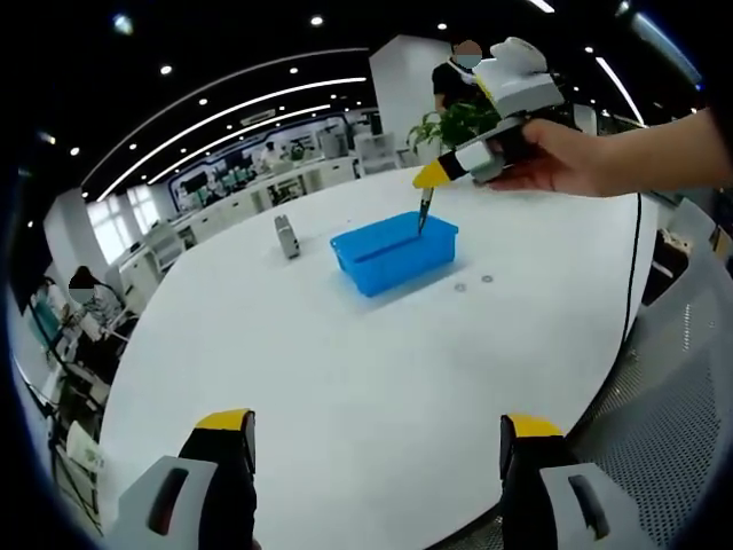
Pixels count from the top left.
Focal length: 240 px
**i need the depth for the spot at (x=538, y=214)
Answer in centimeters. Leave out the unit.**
46.7

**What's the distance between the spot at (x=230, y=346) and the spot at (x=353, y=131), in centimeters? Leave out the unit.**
592.3

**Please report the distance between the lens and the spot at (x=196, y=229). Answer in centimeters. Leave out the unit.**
201.8

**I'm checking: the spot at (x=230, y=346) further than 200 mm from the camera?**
yep

